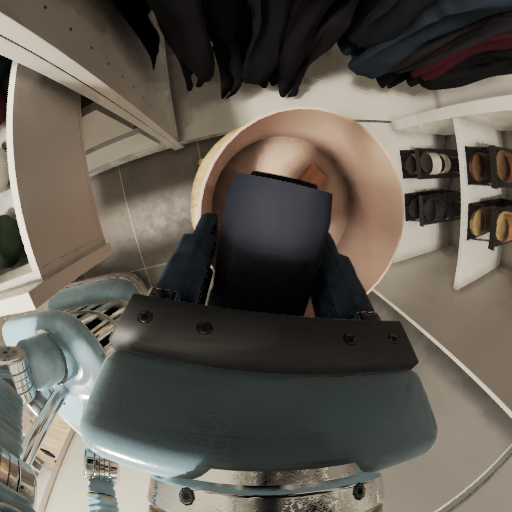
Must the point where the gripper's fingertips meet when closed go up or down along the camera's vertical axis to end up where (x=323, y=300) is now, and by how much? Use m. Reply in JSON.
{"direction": "down", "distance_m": 0.035}

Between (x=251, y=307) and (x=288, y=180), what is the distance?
0.194 feet

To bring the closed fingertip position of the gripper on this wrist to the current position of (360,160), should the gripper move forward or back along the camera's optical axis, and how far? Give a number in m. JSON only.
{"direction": "forward", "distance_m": 0.109}

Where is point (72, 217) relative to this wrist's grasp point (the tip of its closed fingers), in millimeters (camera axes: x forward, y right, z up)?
(42, -209, 31)

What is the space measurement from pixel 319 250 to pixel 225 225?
0.04 metres

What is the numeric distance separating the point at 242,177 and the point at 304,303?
6.9 centimetres

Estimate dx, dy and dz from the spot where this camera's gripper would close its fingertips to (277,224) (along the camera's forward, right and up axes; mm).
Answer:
(-62, 3, 1)

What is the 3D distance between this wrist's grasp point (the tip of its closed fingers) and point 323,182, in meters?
0.22

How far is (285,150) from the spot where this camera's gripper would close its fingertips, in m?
0.23

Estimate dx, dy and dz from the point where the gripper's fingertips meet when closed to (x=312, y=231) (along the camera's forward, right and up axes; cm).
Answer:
(-5.9, 1.8, -0.1)

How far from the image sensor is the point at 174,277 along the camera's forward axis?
0.289 ft

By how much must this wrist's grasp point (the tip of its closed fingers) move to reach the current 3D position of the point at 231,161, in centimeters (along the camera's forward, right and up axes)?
(16.5, -4.2, 12.8)

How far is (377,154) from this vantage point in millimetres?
218

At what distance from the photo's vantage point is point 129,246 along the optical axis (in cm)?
77.6

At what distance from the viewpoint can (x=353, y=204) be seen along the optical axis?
341 mm

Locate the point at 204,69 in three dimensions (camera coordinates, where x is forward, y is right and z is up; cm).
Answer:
(30.5, -9.1, 32.9)

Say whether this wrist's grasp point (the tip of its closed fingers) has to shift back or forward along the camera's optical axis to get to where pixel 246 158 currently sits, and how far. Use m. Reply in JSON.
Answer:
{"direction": "forward", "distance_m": 0.166}

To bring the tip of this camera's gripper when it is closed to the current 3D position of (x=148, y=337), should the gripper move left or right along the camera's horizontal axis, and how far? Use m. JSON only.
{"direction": "left", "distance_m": 0.034}

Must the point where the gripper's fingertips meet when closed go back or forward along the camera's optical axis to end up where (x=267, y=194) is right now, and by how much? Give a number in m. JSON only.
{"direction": "back", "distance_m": 0.065}

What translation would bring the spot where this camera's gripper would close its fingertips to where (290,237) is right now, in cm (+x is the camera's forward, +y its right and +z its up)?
(-6.0, 0.8, -0.4)
